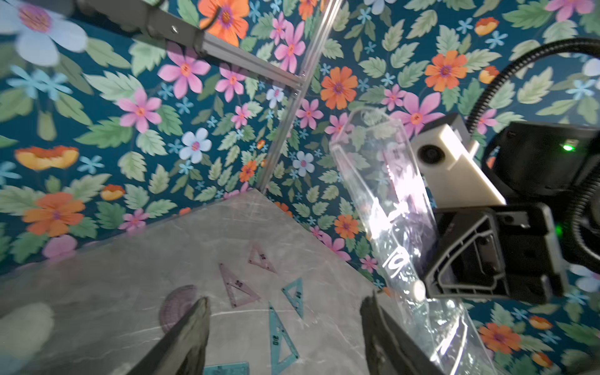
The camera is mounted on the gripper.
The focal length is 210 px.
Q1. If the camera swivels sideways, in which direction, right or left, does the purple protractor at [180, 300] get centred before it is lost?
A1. left

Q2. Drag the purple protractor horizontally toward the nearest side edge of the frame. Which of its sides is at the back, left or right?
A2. right

